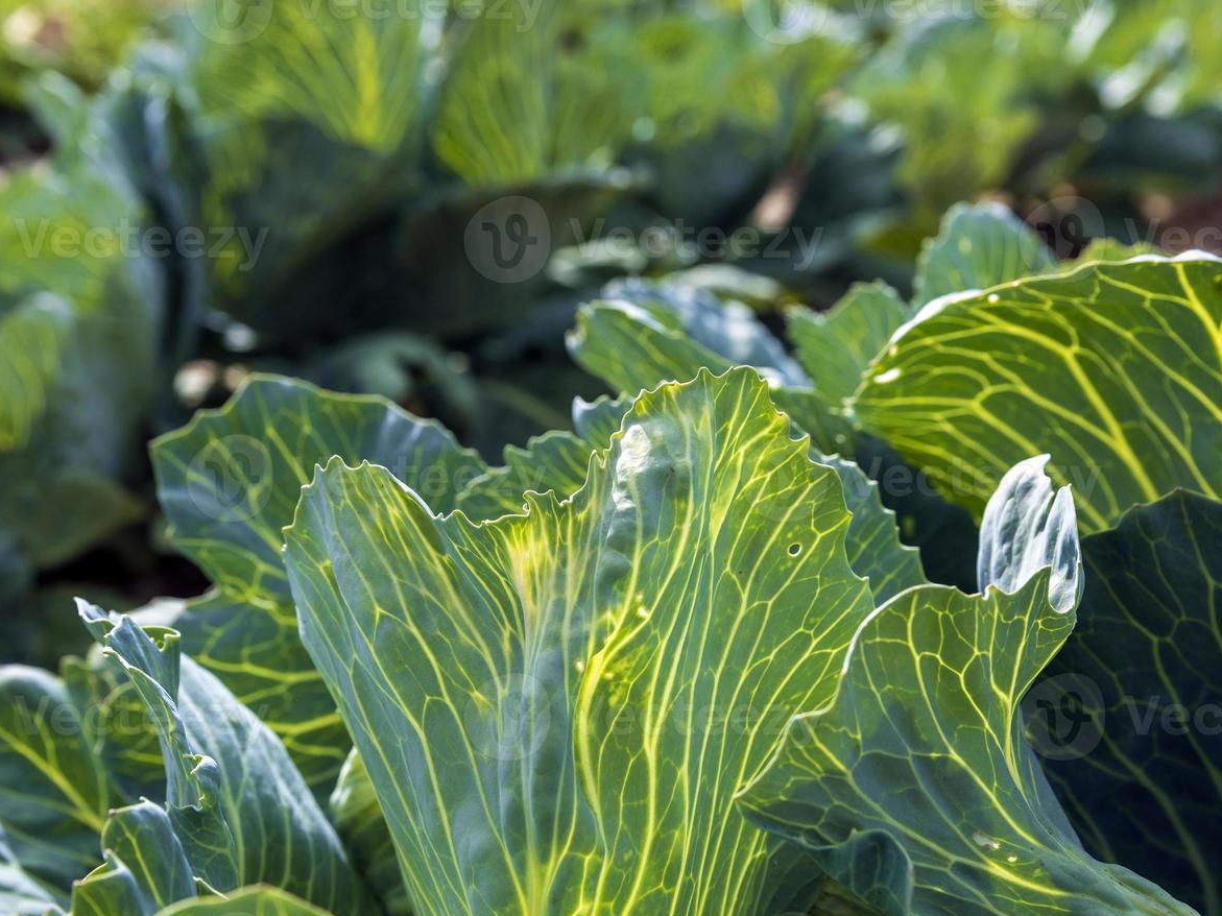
### the green leafy vegetable @ (585, 678), width
(1) 24 centimeters (2) 50 centimeters
1

